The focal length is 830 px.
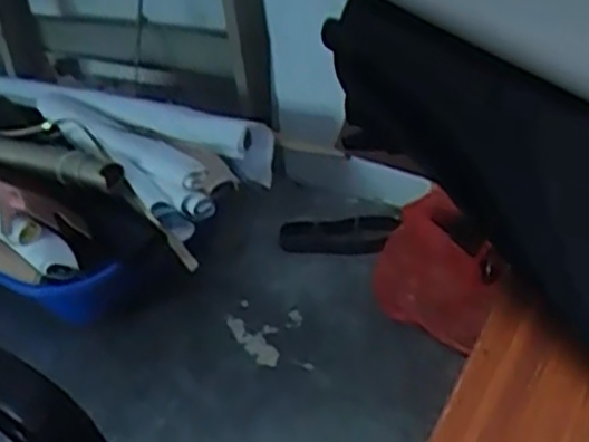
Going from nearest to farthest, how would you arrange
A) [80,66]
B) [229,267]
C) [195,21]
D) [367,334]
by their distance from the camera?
[367,334]
[229,267]
[195,21]
[80,66]

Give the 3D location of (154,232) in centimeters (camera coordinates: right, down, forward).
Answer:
(-23.1, 1.9, 135.9)

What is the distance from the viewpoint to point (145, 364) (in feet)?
4.243

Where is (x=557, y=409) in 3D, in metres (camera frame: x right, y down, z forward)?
(0.095, 0.068, 0.302)

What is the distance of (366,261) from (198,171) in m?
0.355

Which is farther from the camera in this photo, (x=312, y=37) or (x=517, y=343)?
(x=312, y=37)

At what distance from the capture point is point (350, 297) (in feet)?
4.776

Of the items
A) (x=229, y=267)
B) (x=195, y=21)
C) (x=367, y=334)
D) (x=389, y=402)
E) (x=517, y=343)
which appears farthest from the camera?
(x=195, y=21)

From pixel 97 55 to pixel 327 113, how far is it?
89.8cm

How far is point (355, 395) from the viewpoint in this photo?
1.273 m

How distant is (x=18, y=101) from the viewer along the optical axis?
172.0 cm

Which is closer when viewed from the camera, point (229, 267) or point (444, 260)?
point (444, 260)

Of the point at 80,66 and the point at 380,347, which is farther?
the point at 80,66

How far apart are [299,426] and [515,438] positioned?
974mm

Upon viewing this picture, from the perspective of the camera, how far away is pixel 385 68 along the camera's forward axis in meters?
0.409

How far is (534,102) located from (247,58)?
145.0cm

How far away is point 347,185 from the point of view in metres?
1.692

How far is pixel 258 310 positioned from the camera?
58.13 inches

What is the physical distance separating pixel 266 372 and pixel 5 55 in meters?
1.341

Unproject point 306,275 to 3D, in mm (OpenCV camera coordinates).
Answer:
(21, 98, 1505)

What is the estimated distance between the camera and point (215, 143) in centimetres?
151.0

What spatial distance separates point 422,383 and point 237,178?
19.25 inches

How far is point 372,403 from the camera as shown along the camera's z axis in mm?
1254
